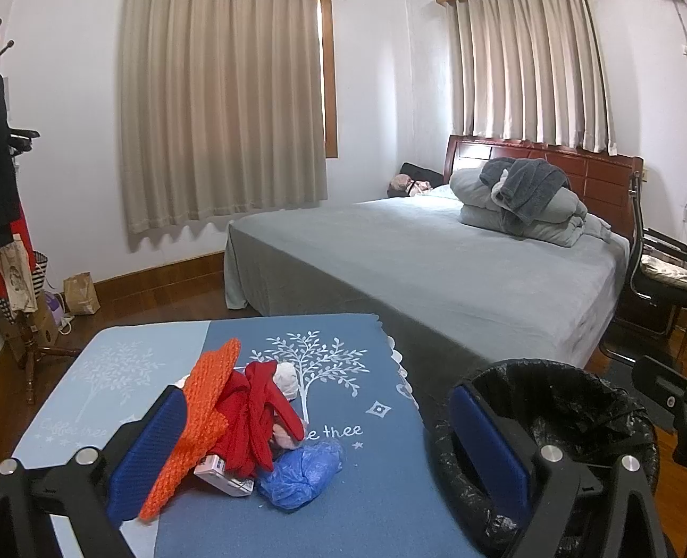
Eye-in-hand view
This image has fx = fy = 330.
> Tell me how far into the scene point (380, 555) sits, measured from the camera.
0.209 meters.
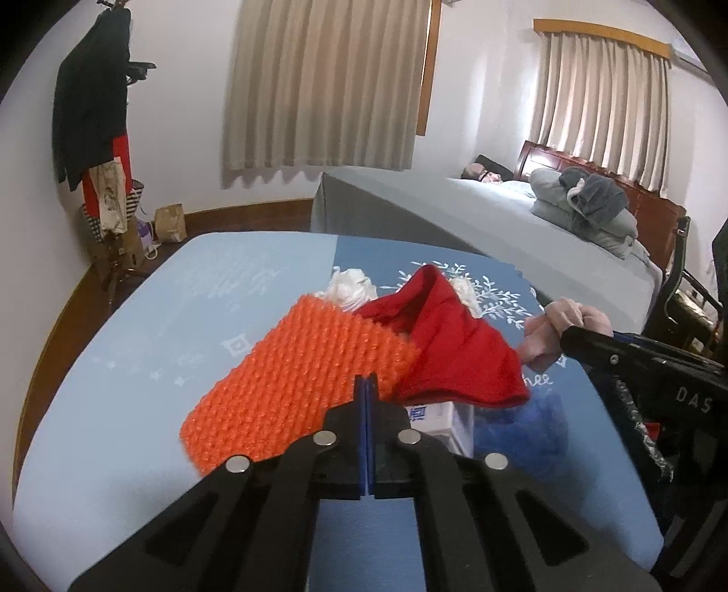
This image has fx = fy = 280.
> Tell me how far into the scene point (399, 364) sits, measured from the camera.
0.157 meters.
